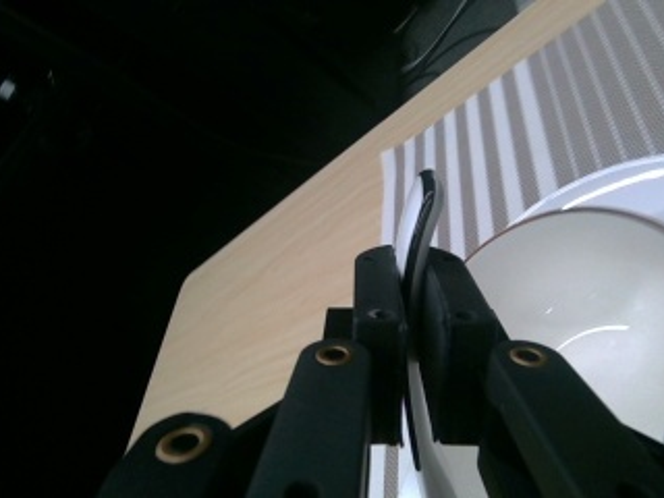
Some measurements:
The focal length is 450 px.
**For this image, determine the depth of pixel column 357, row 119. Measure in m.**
1.569

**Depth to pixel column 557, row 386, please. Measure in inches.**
2.4

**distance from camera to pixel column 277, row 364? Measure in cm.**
42.3

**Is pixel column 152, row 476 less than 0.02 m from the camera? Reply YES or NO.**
NO.

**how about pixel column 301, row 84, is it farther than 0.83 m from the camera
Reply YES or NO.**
YES.

